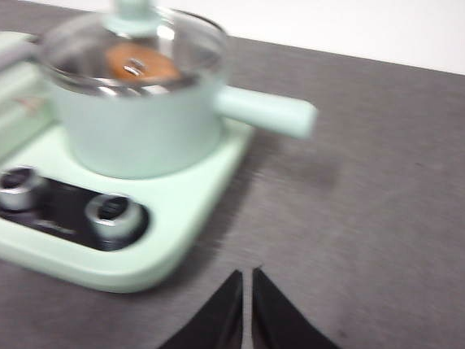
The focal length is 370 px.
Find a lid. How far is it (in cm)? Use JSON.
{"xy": [144, 49], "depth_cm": 31.4}
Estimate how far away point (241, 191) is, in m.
0.396
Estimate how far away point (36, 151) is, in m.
0.340
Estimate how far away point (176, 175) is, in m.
0.326
